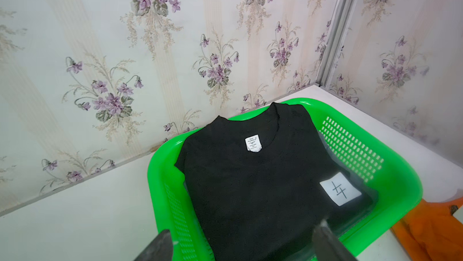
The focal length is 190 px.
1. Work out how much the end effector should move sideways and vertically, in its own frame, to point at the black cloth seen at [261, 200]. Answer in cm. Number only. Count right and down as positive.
2.6, 15.1
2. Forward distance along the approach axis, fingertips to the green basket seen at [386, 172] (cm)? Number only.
19.8
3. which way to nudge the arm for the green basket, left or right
right
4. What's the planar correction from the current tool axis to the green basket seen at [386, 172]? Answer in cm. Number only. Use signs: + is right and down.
23.9, 12.6
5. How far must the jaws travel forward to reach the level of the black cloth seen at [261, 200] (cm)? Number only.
16.6
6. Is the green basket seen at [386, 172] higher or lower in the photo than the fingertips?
higher
